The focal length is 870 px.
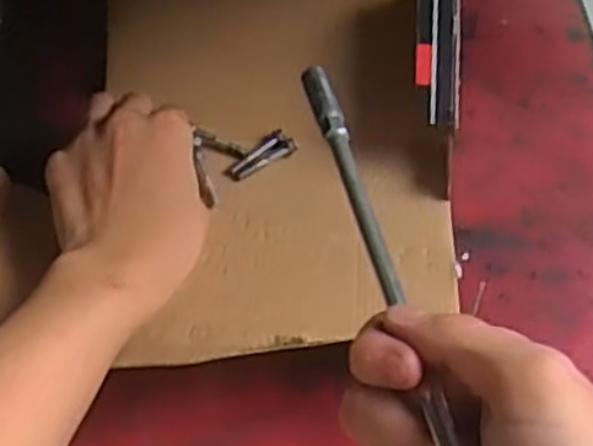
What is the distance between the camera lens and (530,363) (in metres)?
0.228

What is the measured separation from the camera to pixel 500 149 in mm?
521

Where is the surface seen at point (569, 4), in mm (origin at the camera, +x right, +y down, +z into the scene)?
(182, -146, 574)

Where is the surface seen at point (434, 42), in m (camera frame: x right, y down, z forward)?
(0.077, -0.101, 0.486)

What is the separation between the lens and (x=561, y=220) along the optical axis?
1.639 ft

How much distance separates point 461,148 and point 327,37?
0.347 ft

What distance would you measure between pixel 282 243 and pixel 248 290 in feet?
0.118

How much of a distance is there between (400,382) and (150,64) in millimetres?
343

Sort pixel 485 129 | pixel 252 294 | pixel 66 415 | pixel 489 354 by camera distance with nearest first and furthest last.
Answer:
pixel 489 354, pixel 66 415, pixel 252 294, pixel 485 129

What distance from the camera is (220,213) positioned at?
0.512m

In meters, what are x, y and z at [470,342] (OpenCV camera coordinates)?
(0.049, 0.034, 0.244)

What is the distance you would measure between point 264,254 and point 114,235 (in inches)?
3.88

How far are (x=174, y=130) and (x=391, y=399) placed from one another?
23.9 centimetres

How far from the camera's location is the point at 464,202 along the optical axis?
1.666ft

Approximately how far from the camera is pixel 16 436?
12.65 inches

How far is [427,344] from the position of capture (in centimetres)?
25.3

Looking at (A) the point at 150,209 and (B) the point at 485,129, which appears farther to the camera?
(B) the point at 485,129

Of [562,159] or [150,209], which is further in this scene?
[562,159]

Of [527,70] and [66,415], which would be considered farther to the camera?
[527,70]

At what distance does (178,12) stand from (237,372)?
0.724 ft

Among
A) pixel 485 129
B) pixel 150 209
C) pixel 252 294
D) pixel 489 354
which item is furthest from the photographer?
pixel 485 129

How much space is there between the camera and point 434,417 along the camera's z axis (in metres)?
0.252

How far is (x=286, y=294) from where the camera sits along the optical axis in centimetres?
47.2
